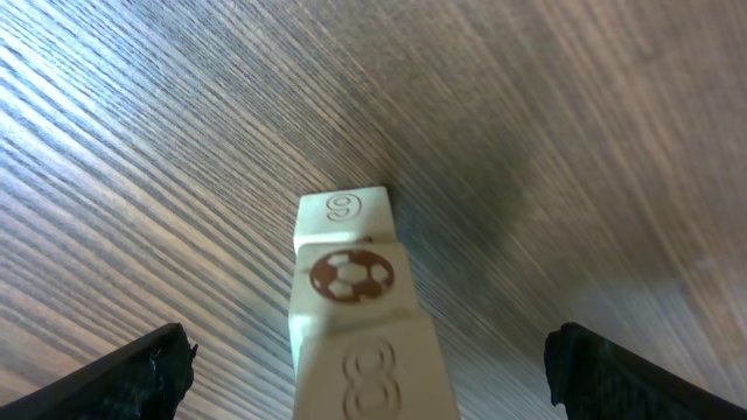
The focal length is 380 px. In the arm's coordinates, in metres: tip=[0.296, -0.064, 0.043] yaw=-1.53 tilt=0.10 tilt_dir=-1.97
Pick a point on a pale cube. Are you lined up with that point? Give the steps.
Pale cube: at (354, 286)
Going straight down, the gripper lands at: (359, 228)
Error right in the image ≈ -0.003 m
Error up in the image ≈ 0.014 m, ignoring height (the point only appears below the landing spot because of the viewpoint)
Image right, in the arm's axes = (cos(yaw), sin(yaw)) = (cos(-1.53), sin(-1.53)) = (0.041, -0.999)
Image up, in the arm's axes = (-sin(yaw), cos(yaw)) = (0.999, 0.041)
Move = error right * image right + error up * image up = -0.003 * (0.041, -0.999) + 0.014 * (0.999, 0.041) = (0.014, 0.004) m
Target = tip + move = (0.296, -0.064) + (0.014, 0.004) = (0.310, -0.060) m
Distance to move = sqrt(0.014^2 + 0.004^2) = 0.015 m
Lined up (within 0.02 m)? 0.015 < 0.02, so yes
